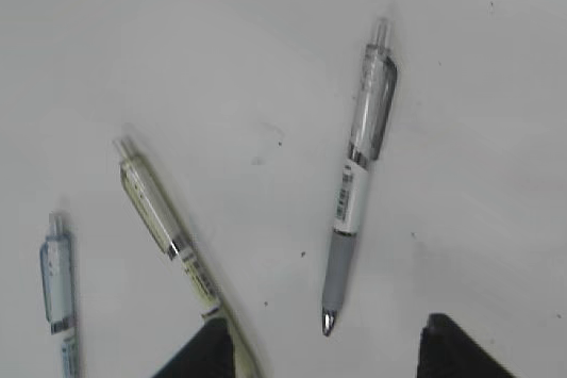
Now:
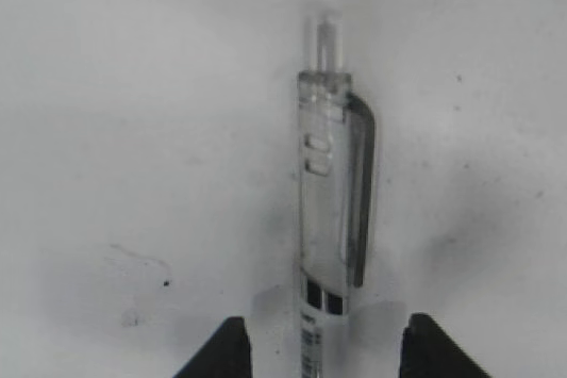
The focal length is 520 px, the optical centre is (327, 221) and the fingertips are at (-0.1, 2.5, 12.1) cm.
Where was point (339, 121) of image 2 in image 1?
[381, 69]
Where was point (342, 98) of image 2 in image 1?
[384, 58]
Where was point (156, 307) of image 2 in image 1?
[272, 155]
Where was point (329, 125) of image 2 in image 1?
[376, 69]
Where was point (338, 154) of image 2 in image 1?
[378, 84]
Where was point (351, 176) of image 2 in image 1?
[382, 98]
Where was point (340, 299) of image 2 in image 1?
[366, 161]
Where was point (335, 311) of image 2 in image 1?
[363, 166]
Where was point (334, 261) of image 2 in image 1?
[366, 139]
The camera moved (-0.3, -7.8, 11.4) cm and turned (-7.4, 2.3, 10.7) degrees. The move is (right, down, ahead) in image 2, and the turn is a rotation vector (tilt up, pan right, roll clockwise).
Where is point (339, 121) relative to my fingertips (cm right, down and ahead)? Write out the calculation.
Match in image 1: (381, 69)
Lens distortion: small
Corrected for the turn = (381, 69) rotated by (7.4, -2.3, -10.7) degrees = (325, -12)
Parallax in y = -12 − 121 = -133 px
Pixels from centre = -12 − 221 = -233 px
Depth = (focal length × move down − pixels from centre × move ahead) / parallax = (520 × (-7.8) − (-233) × 11.4) / (-133) = (-4056 − (-2656.2)) / (-133) = -1399.8 / (-133) = 10.5 cm
Right of the camera = (x − centre x) × depth / focal length = (339 − 327) × 10.5 / 520 = 0.2 cm
Down from the camera = (y − centre y) × depth / focal length = (121 − 221) × 10.5 / 520 = -2.0 cm
From the fingertips = (right, down, depth) − fingertips = (0.2, -2.0, 10.5) − (-0.1, 2.5, 12.1) = (0.3, -4.5, -1.6) cm
If I closed now, would that point be between the fingertips? no
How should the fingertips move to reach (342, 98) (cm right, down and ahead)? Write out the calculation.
Match in image 1: (384, 58)
Lens distortion: small
Corrected for the turn = (384, 58) rotated by (7.4, -2.3, -10.7) degrees = (326, -25)
Parallax in y = -25 − 98 = -123 px
Pixels from centre = -25 − 221 = -246 px
Depth = (focal length × move down − pixels from centre × move ahead) / parallax = (520 × (-7.8) − (-246) × 11.4) / (-123) = (-4056 − (-2804.4)) / (-123) = -1251.6 / (-123) = 10.2 cm
Right of the camera = (x − centre x) × depth / focal length = (342 − 327) × 10.2 / 520 = 0.3 cm
Down from the camera = (y − centre y) × depth / focal length = (98 − 221) × 10.2 / 520 = -2.4 cm
From the fingertips = (right, down, depth) − fingertips = (0.3, -2.4, 10.2) − (-0.1, 2.5, 12.1) = (0.4, -4.9, -1.9) cm
If I closed now, would that point be between the fingertips? no
